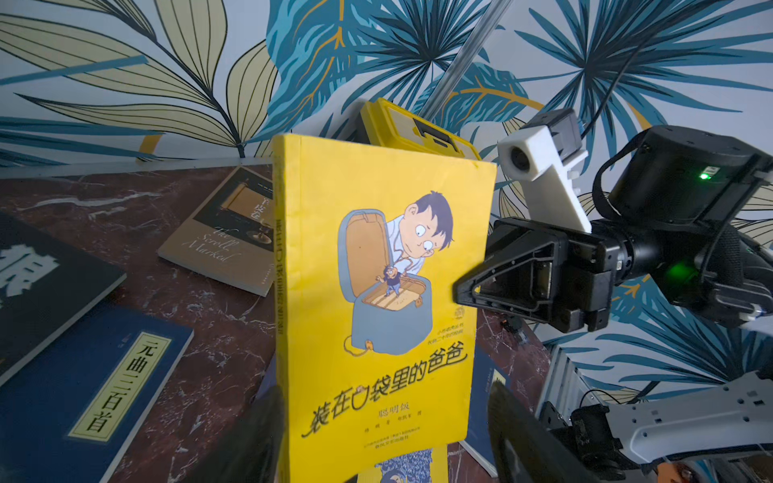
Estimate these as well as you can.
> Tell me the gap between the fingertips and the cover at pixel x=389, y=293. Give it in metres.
0.081 m.
